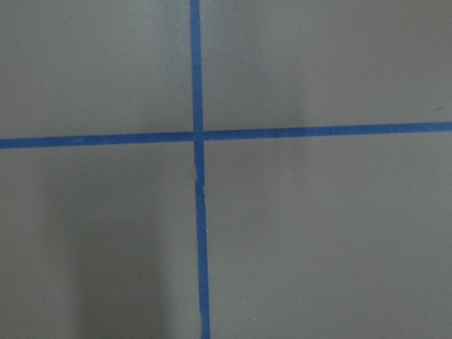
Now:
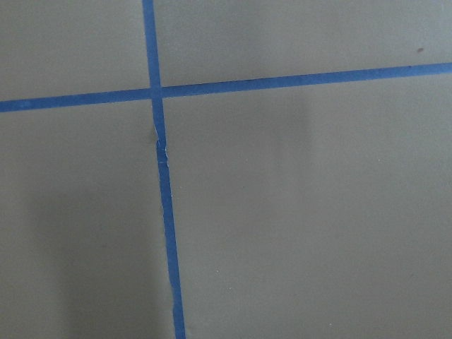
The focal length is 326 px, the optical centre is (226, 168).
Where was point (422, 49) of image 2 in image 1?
[442, 108]
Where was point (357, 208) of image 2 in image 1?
[376, 252]
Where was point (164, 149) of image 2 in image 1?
[202, 187]
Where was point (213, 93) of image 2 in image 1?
[250, 139]
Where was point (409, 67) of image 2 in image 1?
[429, 124]
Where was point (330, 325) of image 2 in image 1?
out of view
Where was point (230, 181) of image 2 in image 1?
[261, 220]
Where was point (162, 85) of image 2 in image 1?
[203, 129]
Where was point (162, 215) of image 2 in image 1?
[196, 248]
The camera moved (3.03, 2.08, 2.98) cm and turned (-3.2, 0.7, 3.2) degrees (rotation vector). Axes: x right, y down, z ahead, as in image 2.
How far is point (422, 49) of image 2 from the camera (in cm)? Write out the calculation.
In image 1: (442, 108)
Lens distortion: small
Corrected for the turn = (442, 108) rotated by (3.2, -0.7, -3.2) degrees = (435, 78)
Shift in y = 78 − 49 = 29 px
Pixels from centre = 78 − 168 = -90 px
Depth = (focal length × move down − pixels from centre × move ahead) / shift = (326 × 2.08 − (-90) × 2.98) / 29 = (678.08 − (-268.2)) / 29 = 946.28 / 29 = 32.6 cm
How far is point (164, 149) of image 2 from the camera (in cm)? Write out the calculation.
In image 1: (202, 187)
Lens distortion: small
Corrected for the turn = (202, 187) rotated by (3.2, -0.7, -3.2) degrees = (199, 170)
Shift in x = 199 − 164 = 35 px
Pixels from centre = 199 − 226 = -27 px
Depth = (focal length × move right − pixels from centre × move ahead) / shift = (326 × 3.03 − (-27) × 2.98) / 35 = (987.78 − (-80.46)) / 35 = 1068.24 / 35 = 30.5 cm
